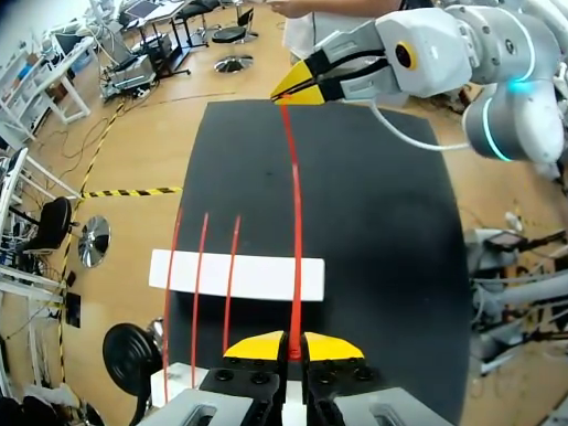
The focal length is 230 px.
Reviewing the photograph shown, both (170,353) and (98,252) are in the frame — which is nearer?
(170,353)

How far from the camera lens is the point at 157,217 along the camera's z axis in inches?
52.34

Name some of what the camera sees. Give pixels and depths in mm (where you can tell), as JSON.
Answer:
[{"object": "white block", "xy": [238, 275], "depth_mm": 328}, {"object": "red tape", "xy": [296, 214]}]

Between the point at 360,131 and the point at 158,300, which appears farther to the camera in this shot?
the point at 158,300

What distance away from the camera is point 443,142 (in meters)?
1.60

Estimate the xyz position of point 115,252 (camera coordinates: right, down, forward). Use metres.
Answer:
(-1.124, 0.229, 1.239)

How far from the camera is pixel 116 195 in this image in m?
1.39

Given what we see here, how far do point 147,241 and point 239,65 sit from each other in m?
1.75

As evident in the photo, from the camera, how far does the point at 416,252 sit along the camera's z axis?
45.1cm

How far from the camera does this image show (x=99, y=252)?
1.23m

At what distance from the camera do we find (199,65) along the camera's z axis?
6.508 ft

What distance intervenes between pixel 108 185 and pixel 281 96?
182.6 centimetres

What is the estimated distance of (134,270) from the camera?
1.20 metres

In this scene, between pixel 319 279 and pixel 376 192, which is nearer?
pixel 319 279

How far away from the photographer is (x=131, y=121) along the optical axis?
1684 millimetres

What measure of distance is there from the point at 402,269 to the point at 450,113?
227.9 cm

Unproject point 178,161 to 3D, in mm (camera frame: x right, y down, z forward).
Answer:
(-739, -368, 1491)

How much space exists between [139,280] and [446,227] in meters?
1.50
